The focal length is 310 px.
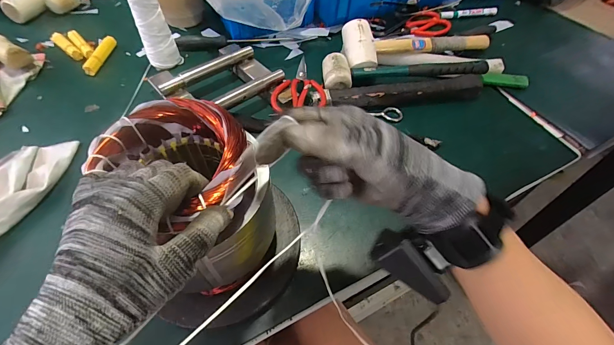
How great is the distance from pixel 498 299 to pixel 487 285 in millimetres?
15

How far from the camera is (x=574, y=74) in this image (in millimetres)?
619

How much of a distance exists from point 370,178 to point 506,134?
38.0 centimetres

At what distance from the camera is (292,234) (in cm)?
38.6

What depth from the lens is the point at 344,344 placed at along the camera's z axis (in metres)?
0.49

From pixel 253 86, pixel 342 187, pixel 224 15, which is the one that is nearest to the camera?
pixel 342 187

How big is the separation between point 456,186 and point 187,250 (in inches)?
7.30

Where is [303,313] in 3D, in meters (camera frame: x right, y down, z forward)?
(-0.003, 0.158, 0.349)

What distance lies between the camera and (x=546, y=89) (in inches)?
26.98

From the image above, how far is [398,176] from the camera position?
0.21 meters

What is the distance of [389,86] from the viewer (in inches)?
20.64

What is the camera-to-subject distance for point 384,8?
69.4 cm

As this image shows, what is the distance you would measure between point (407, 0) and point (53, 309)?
780 millimetres

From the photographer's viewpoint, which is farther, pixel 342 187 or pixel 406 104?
pixel 406 104

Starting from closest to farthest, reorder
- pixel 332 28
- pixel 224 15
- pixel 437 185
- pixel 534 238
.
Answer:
pixel 437 185
pixel 224 15
pixel 332 28
pixel 534 238

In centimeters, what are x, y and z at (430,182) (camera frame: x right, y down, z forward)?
(8.5, 0.7, 21.4)

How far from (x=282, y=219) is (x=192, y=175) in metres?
0.20

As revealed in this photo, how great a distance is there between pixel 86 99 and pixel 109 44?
0.14 m

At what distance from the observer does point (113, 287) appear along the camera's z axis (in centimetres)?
17.0

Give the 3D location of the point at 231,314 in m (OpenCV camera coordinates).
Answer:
(-0.079, 0.149, 0.327)

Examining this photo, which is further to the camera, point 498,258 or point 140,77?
point 140,77

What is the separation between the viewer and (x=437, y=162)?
0.22m

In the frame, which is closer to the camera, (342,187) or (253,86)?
(342,187)
